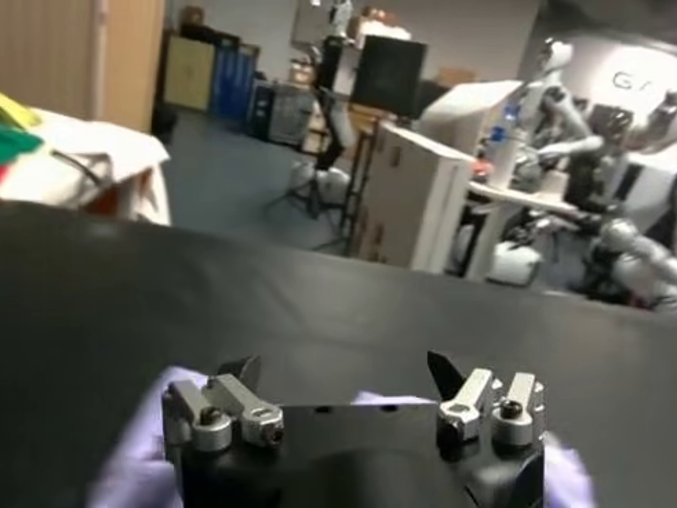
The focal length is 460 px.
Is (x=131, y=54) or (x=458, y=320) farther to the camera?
(x=131, y=54)

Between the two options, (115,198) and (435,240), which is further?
(435,240)

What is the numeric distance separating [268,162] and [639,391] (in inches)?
186.90

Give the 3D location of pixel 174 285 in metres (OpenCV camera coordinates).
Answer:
(-0.169, 0.032, 0.461)

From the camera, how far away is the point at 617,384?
1.528 feet

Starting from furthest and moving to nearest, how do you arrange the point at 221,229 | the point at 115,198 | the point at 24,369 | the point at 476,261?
the point at 221,229 > the point at 476,261 > the point at 115,198 > the point at 24,369

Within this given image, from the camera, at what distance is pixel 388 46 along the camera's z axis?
6.864 feet

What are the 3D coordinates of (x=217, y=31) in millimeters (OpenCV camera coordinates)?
(-1578, -2886, 5828)

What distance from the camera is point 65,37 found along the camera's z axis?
1740 mm

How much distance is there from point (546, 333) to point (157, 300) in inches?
17.14

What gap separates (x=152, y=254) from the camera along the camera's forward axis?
0.51 meters

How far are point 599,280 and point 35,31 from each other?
2.74m

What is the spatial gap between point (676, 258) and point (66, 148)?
2.04m

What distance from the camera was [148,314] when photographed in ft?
1.33

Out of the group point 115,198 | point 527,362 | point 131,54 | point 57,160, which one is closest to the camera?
point 527,362

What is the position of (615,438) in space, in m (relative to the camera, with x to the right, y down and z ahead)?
(0.233, 0.155, 0.382)

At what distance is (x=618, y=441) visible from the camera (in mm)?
379

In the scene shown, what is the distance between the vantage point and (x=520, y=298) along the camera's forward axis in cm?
62.2

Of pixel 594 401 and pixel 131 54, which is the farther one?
pixel 131 54

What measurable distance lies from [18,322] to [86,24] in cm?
182.2

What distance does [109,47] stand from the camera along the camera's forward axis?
6.146 ft

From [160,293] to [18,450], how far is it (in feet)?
0.67

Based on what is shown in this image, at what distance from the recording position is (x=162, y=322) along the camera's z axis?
396mm
